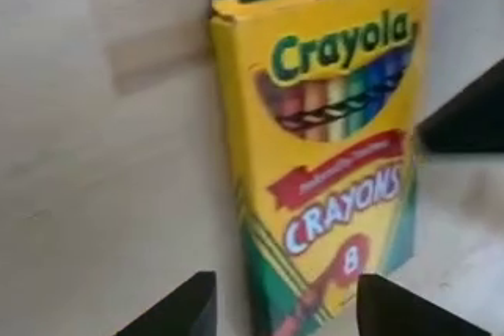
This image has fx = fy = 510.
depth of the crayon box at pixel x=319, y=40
4.7 in.
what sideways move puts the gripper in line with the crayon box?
0.3 in right.
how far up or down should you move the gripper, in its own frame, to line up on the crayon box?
2.0 in up.
